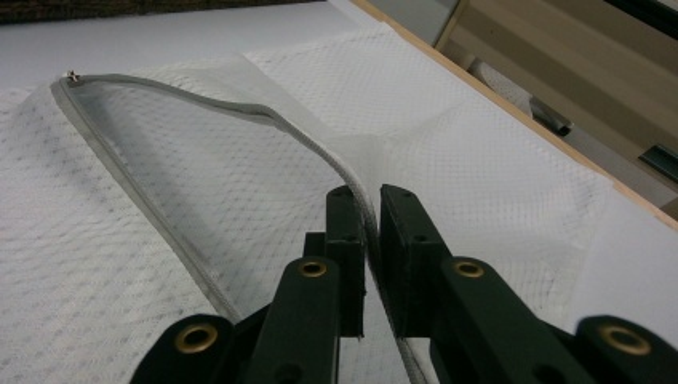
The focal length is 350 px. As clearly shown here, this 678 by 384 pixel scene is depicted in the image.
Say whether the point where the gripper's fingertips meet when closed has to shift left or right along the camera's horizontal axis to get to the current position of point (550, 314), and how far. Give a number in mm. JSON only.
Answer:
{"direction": "right", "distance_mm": 112}

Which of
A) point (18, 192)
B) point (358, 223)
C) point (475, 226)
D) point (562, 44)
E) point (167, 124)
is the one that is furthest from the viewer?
point (562, 44)

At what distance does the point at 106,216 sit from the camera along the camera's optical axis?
15.0 centimetres

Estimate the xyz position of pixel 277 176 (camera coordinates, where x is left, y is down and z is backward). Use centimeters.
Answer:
(3.5, -0.8, -19.8)

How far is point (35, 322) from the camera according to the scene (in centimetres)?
11.8

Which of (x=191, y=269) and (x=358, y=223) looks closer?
(x=358, y=223)

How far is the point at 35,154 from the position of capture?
0.157m

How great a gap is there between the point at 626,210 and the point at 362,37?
11.55 inches

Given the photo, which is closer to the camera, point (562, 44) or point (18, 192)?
point (18, 192)

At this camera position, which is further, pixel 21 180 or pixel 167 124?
pixel 167 124

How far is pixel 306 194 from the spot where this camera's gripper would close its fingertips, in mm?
87

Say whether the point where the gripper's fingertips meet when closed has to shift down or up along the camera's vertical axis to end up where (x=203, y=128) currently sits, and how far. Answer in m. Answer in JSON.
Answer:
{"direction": "up", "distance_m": 0.043}

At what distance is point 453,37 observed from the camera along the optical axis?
4.427 ft

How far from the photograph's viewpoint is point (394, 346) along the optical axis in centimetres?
15.3

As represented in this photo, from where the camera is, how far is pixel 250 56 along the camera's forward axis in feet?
0.887

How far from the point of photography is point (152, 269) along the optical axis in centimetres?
14.1

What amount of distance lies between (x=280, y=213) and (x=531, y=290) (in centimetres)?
15.3

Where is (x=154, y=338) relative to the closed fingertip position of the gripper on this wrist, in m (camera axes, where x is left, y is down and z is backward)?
(0.076, 0.047, -0.014)

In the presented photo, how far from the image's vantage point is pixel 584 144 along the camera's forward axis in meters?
1.783

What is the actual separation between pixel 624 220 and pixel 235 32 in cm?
36.3

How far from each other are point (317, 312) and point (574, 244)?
25.6cm

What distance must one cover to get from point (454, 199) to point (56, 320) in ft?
0.704

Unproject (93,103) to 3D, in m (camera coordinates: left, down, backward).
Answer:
(0.133, -0.048, -0.188)

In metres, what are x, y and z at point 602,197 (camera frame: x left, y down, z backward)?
(-0.228, 0.005, -0.298)

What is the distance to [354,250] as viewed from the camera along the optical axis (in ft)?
0.250

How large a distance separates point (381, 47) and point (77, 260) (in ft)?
1.047

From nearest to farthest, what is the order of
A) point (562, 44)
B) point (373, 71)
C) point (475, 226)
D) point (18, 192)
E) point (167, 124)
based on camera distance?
1. point (18, 192)
2. point (167, 124)
3. point (475, 226)
4. point (373, 71)
5. point (562, 44)
